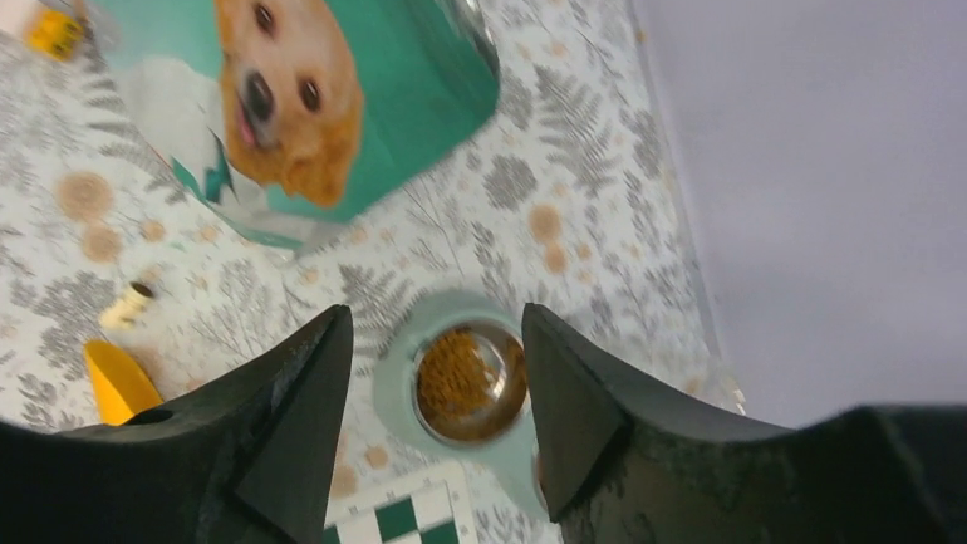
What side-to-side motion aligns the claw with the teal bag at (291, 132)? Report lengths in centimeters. Left 6.5 cm.
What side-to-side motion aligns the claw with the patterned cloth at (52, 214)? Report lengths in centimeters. Left 30.6 cm.
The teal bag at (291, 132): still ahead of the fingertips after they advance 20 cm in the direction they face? No.
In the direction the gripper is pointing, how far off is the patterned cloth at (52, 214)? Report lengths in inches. About 8.3 in.
